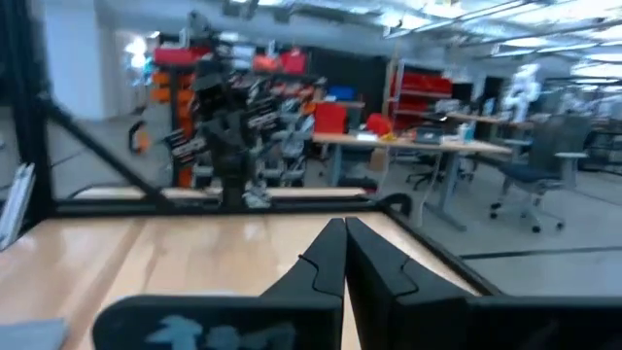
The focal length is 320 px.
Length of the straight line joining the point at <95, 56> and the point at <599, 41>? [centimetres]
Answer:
Best guess: 677.7 centimetres.
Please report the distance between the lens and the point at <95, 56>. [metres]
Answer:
The camera is 4.032 metres from the point at <95, 56>.
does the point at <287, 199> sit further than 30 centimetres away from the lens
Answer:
Yes.
